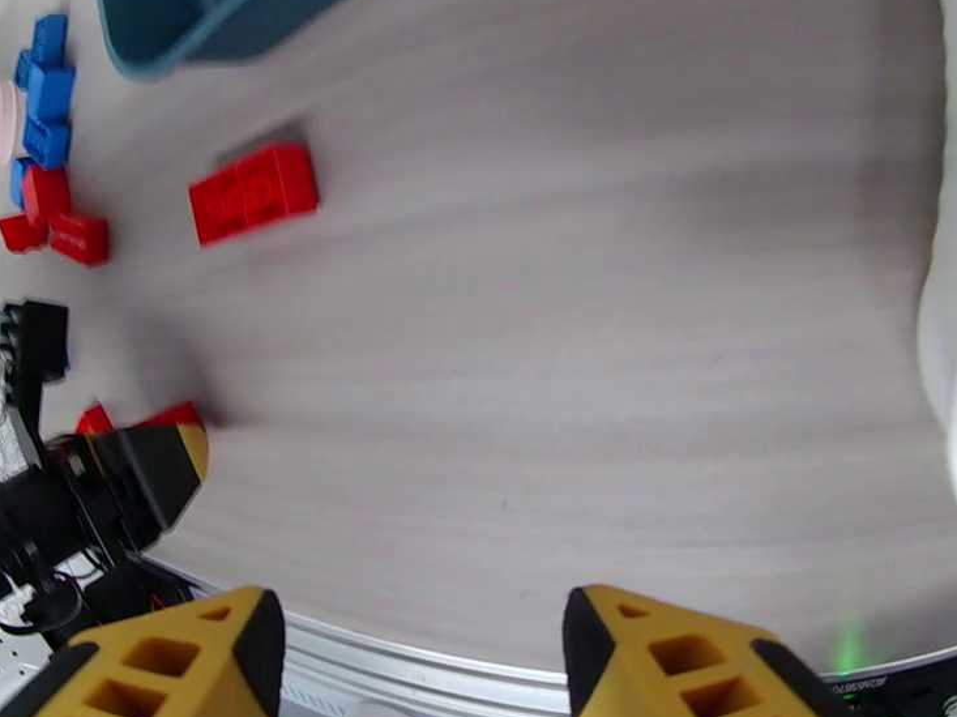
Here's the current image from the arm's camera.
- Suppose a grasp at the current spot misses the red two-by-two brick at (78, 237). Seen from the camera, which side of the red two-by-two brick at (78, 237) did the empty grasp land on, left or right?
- Right
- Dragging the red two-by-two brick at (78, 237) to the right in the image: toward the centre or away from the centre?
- Toward the centre
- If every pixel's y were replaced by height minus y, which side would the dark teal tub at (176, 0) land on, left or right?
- Left
